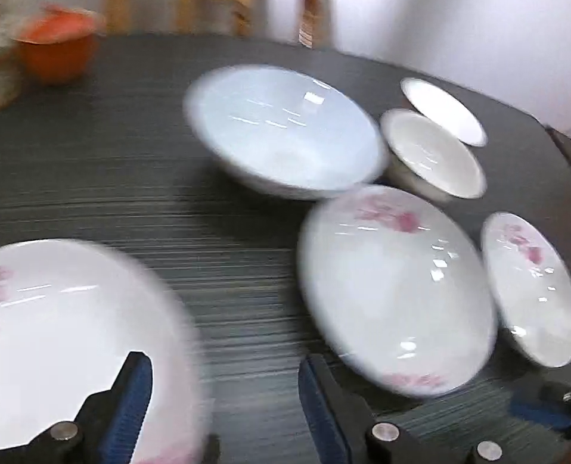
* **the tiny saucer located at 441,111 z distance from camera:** 42.3 centimetres
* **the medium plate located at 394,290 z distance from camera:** 27.1 centimetres
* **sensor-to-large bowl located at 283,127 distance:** 31.7 centimetres
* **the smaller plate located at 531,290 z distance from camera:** 33.4 centimetres
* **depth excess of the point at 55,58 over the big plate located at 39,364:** 12.6 centimetres
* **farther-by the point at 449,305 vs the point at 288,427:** 7.3 centimetres
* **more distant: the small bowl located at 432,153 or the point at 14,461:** the small bowl located at 432,153
